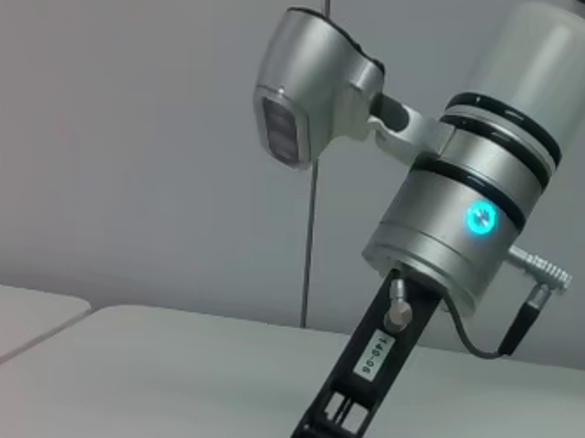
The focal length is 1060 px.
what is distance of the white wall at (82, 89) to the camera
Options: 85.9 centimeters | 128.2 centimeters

85.9 centimeters

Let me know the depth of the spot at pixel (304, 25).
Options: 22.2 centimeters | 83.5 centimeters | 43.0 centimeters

43.0 centimeters

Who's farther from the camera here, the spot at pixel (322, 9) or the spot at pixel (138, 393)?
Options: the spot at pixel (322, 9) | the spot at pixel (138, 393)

the spot at pixel (322, 9)

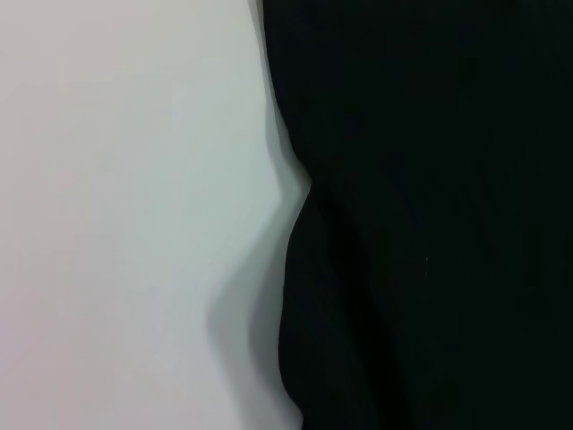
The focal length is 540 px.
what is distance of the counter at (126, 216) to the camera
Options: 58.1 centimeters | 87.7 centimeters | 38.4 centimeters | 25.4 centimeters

25.4 centimeters

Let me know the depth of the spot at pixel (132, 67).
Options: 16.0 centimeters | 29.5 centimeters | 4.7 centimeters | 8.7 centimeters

29.5 centimeters

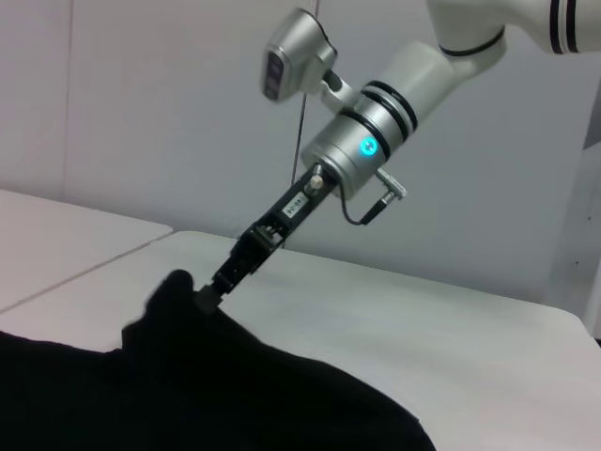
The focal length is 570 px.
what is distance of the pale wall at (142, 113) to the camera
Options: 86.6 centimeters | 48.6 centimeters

86.6 centimeters

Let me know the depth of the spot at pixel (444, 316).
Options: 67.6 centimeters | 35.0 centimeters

67.6 centimeters

